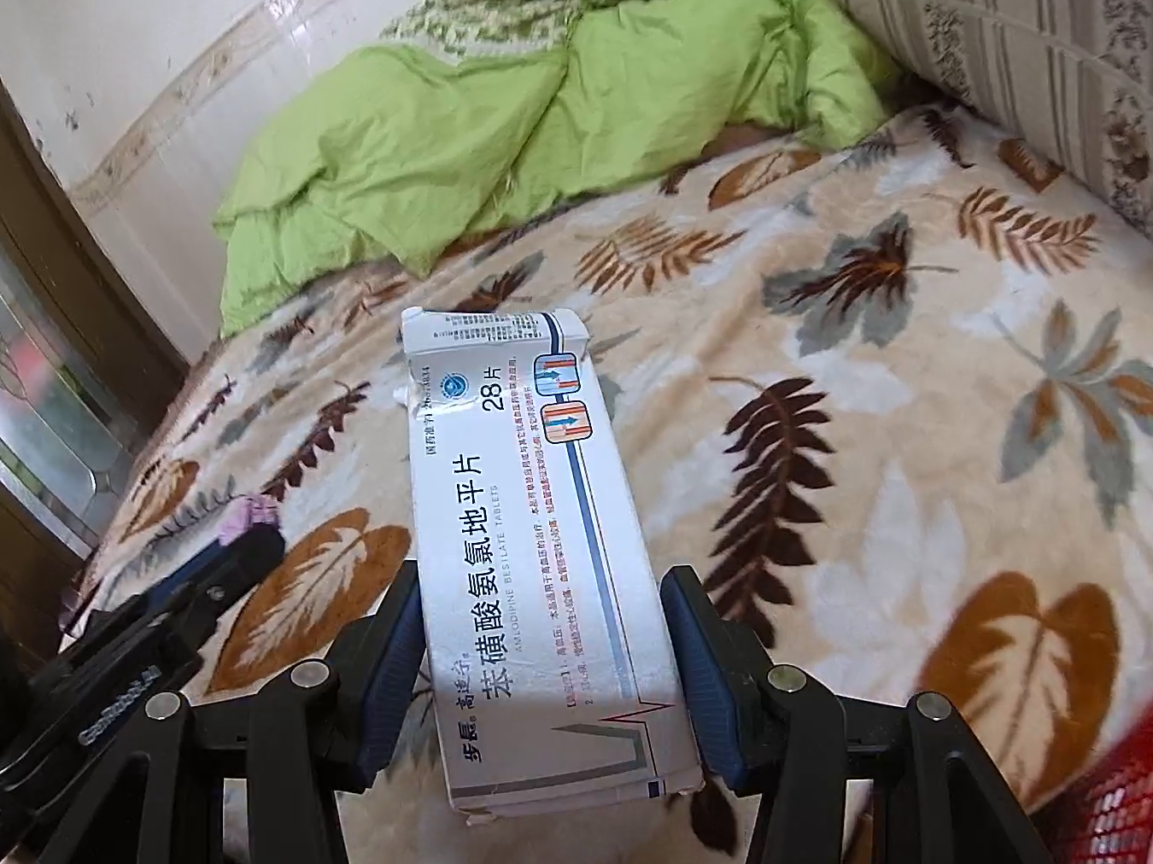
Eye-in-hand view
How far do you reckon the long white tablet box at (560, 706) is from the leaf-patterned blanket at (926, 413)? Report lengths in cm. about 23.0 cm
Would you mind estimating how wide the long white tablet box at (560, 706) is? Report lengths in cm. about 5.1 cm
I want to know how far the leaf-patterned blanket at (926, 413) is from the camera. Report lengths in cm. about 21.2 cm
Distance from camera: which is greater, the long white tablet box at (560, 706) or the green quilt at (532, 86)? the green quilt
